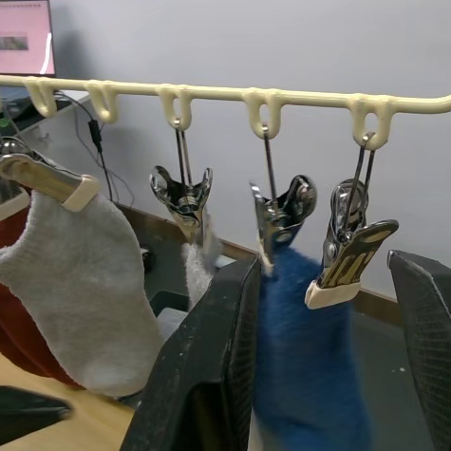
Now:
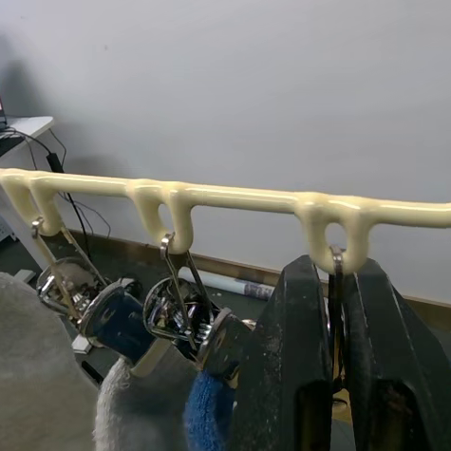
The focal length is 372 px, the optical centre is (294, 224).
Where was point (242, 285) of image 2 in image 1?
hidden
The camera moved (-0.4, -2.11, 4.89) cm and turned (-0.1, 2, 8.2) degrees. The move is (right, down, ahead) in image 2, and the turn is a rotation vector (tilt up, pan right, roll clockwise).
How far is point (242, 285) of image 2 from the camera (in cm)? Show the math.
Same point in image 1: hidden, so can't triangulate
Estimated depth ≈ 113.2 cm
